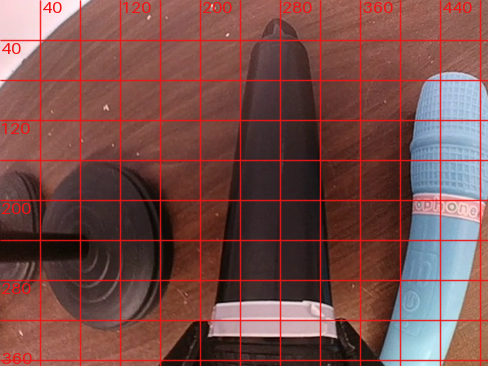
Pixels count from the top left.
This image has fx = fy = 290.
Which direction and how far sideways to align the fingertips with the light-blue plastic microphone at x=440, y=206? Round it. 7 cm right
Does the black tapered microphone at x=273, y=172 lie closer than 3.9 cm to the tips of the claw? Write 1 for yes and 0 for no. 0
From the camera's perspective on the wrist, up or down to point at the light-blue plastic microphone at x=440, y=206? up
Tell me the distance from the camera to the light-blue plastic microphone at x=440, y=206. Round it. 11 cm
